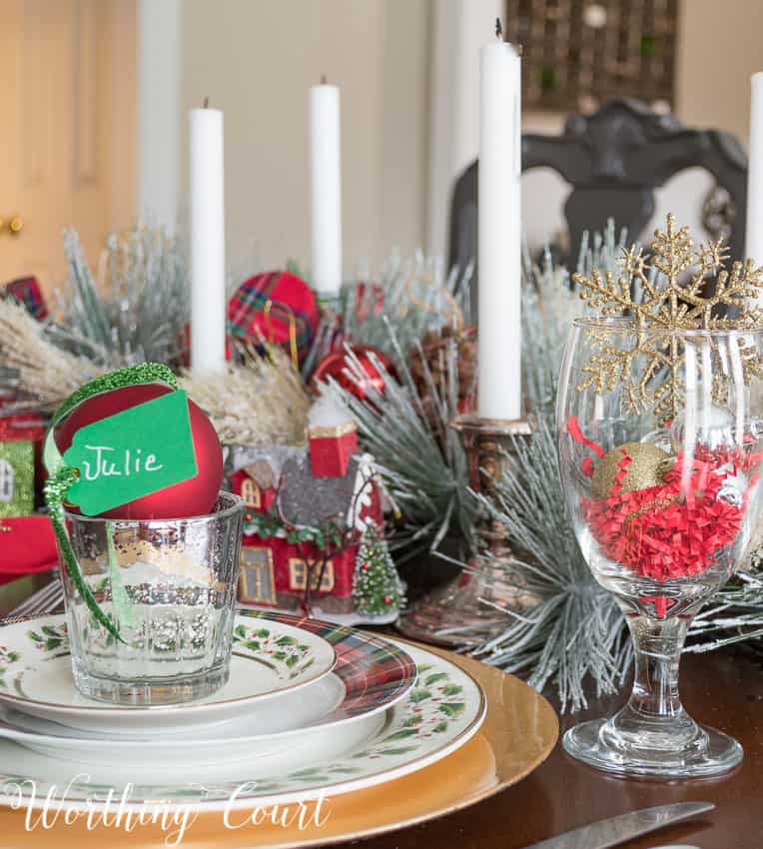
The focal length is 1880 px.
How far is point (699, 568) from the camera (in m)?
0.775
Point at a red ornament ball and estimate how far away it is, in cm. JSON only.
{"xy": [172, 495], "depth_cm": 75.9}
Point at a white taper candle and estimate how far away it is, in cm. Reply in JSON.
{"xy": [498, 232], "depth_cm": 97.6}
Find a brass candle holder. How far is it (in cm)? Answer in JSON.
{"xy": [493, 549], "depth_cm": 98.6}
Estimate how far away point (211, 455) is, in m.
0.778
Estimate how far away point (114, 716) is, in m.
0.724
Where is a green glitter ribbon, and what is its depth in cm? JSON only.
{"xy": [71, 474], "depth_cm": 74.5}
